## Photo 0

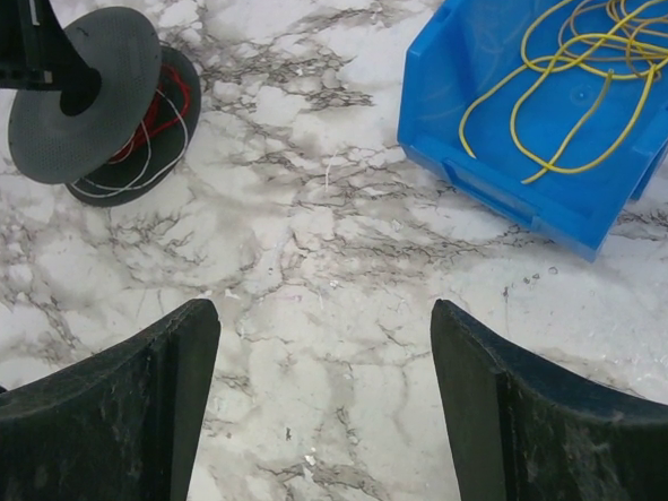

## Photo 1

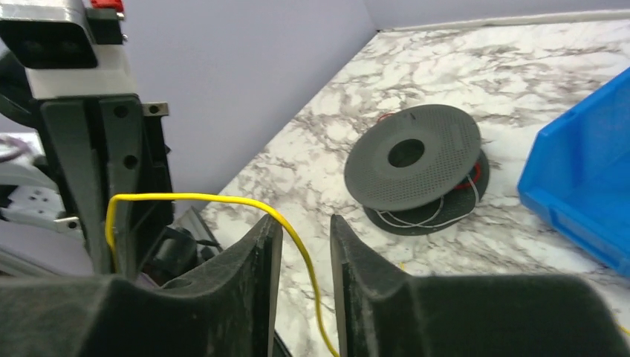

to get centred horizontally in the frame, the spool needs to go left.
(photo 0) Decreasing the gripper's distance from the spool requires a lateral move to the left.
